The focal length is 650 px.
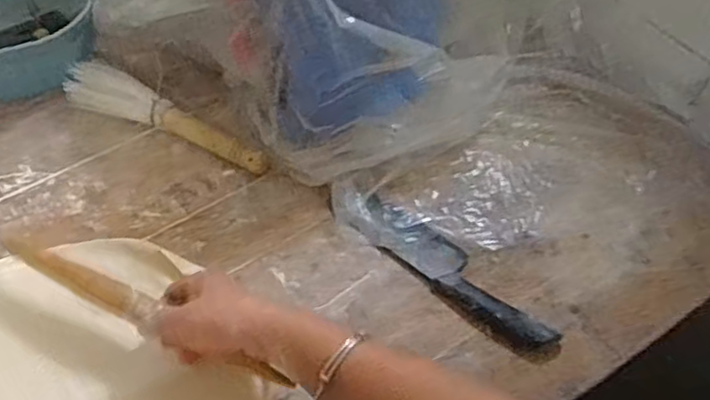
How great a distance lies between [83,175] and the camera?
679 mm

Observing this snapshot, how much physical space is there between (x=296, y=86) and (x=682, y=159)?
424 mm

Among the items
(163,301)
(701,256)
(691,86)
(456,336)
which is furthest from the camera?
(691,86)

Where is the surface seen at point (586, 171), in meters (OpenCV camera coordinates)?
(0.246, -0.029, 0.720)

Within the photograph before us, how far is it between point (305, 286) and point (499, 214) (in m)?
0.21

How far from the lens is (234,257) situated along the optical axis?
0.63m

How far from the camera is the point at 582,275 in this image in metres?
0.64

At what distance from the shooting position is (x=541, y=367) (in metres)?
0.58

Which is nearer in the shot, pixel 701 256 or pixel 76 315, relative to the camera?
pixel 76 315

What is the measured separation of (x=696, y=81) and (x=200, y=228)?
0.57 meters

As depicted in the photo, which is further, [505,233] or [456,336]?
[505,233]

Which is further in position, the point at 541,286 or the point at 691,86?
the point at 691,86

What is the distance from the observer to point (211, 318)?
1.587ft

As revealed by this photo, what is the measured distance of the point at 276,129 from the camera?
66.9 centimetres

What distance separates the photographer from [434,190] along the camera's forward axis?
694mm

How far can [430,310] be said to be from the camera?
60.4cm

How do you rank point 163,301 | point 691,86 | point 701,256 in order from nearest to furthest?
point 163,301 → point 701,256 → point 691,86

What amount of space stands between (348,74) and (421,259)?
0.19 meters

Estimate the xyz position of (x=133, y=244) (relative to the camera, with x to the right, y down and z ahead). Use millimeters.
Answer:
(-207, 42, 596)

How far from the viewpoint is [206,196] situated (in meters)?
0.67

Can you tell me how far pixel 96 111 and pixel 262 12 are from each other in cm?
26.6

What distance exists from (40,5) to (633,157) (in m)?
0.73

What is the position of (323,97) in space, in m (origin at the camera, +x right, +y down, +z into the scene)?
(-0.030, -0.095, 0.619)
